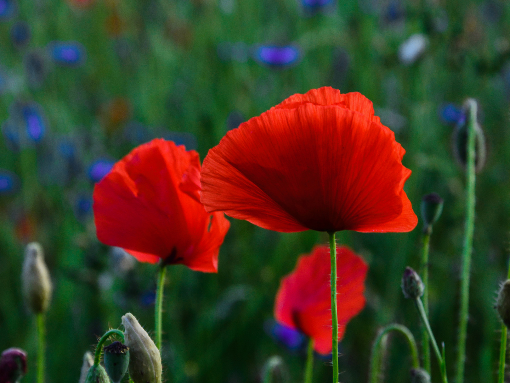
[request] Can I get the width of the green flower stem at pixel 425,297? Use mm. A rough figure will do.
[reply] Approx. 2 mm.
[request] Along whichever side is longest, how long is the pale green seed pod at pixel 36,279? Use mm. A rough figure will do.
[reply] Approx. 25 mm.
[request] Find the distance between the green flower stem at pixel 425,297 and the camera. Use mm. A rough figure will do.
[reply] Approx. 324 mm.
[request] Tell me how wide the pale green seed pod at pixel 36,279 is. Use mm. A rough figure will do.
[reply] Approx. 10 mm.
